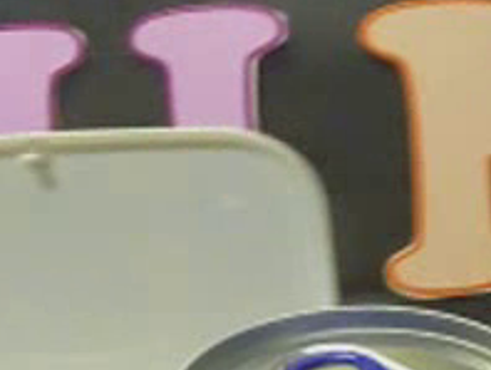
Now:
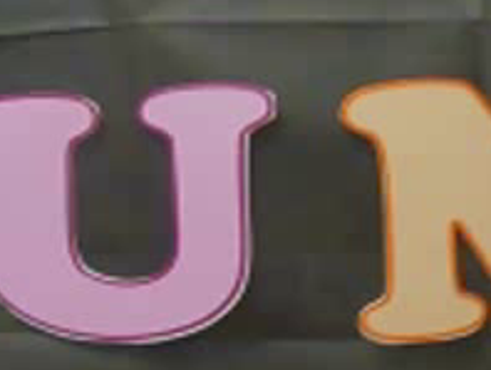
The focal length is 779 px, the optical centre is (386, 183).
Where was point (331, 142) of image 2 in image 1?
[349, 67]
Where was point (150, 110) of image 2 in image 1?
[143, 37]
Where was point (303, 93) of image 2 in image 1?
[317, 14]
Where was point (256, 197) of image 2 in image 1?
[266, 130]
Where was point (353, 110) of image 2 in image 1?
[374, 31]
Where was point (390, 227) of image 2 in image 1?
[420, 161]
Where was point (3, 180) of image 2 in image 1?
out of view
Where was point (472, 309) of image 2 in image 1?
out of view
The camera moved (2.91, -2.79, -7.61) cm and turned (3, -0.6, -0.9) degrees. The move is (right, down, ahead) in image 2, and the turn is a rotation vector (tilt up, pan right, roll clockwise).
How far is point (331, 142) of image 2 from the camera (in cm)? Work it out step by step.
In image 1: (349, 67)
Lens distortion: too large to triangulate
Depth by eye ≈ 67.6 cm
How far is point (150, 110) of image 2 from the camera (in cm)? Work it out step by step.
In image 1: (143, 37)
Lens distortion: too large to triangulate
Depth by eye ≈ 67.5 cm
